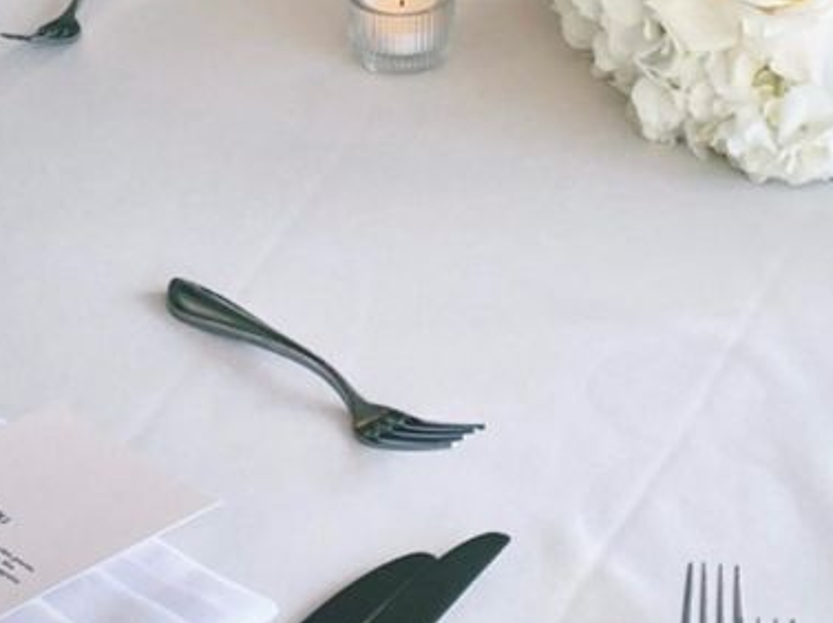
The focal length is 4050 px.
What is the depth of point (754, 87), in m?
1.592
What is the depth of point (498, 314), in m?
1.530
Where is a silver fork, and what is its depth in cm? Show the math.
Pixel: (356, 405)
Endpoints: (169, 286), (449, 449)
Span in the image = √((449 − 169)² + (449 − 286)²) = 324 px
Actual span ≈ 12.1 cm
Depth = focal length × actual span / span in the image = 4050 × 12.1 / 324 = 151.2 cm
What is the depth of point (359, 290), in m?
1.547
